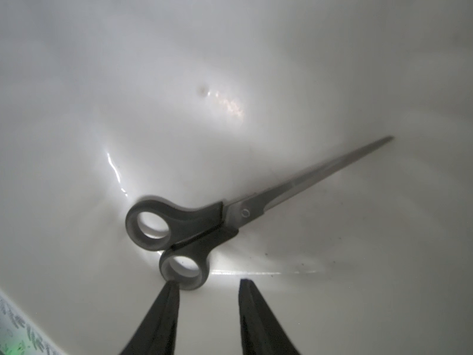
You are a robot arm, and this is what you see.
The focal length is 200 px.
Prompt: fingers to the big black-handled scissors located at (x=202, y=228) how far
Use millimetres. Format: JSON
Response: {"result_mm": 33}

